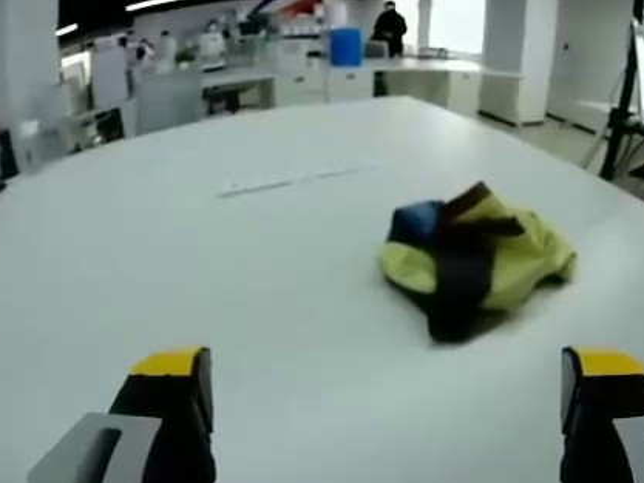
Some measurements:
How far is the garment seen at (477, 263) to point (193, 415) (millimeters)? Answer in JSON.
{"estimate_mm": 267}
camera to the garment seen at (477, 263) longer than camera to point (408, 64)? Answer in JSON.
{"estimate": false}
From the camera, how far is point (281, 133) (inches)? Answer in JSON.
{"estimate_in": 31.2}
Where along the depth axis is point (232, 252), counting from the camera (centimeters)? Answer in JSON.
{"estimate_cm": 39.6}
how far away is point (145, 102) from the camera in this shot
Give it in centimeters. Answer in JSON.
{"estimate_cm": 160.3}
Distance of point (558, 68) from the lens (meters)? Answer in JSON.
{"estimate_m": 3.503}
